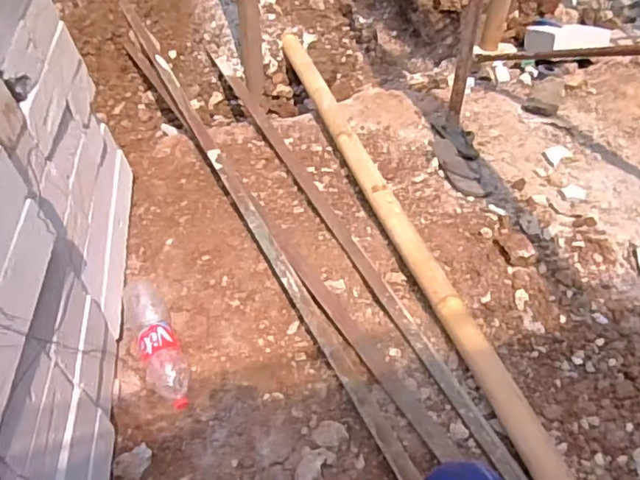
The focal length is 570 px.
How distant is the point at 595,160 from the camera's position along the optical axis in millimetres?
1764

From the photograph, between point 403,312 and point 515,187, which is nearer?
point 403,312

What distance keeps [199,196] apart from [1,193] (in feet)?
2.652

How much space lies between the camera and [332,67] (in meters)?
2.044

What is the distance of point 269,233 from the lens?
4.662 ft

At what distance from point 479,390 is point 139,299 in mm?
781

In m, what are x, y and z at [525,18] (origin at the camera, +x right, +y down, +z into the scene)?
(0.848, -0.913, 2.338)

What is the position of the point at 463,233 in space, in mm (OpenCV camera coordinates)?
(370, -18, 1459)

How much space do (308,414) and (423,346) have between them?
287mm

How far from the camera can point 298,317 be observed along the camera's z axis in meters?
1.316

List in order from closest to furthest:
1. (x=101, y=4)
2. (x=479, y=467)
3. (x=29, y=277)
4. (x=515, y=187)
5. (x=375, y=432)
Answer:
(x=479, y=467), (x=29, y=277), (x=375, y=432), (x=515, y=187), (x=101, y=4)

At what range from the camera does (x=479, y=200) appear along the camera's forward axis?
156.7 cm

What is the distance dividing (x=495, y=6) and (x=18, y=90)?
1660 millimetres

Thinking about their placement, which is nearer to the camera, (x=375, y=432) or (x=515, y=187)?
(x=375, y=432)

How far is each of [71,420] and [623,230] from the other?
141.3cm

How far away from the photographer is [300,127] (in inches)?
72.88

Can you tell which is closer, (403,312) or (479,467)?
(479,467)

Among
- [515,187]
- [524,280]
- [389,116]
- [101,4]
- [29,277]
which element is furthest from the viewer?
[101,4]

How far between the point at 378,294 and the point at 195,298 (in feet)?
1.479

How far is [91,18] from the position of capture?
211.7cm

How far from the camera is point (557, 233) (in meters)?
1.480

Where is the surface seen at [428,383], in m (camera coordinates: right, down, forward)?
(0.231, 0.305, 1.200)

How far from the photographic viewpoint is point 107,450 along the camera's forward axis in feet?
3.726
